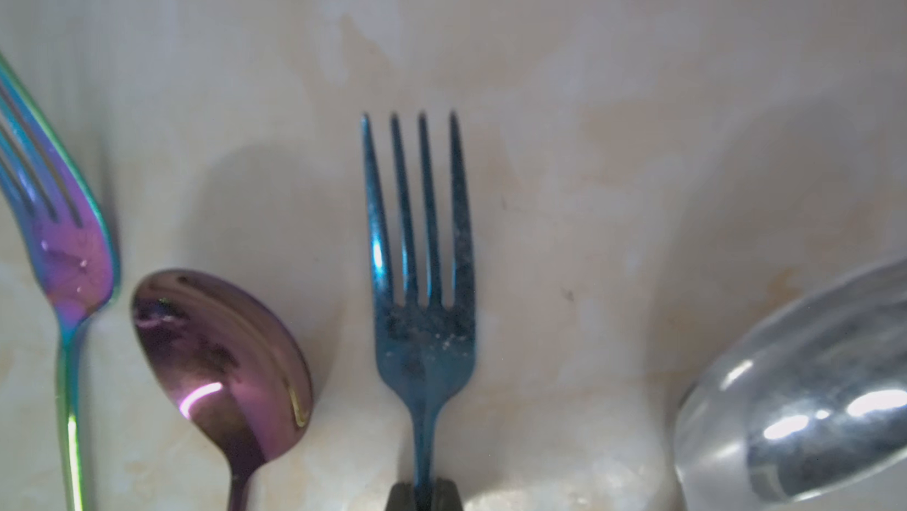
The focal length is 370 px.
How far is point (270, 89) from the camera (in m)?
0.08
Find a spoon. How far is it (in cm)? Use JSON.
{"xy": [224, 356], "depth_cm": 8.3}
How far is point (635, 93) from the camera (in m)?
0.07
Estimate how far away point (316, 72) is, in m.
0.08
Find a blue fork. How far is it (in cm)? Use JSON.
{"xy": [426, 337], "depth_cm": 8.5}
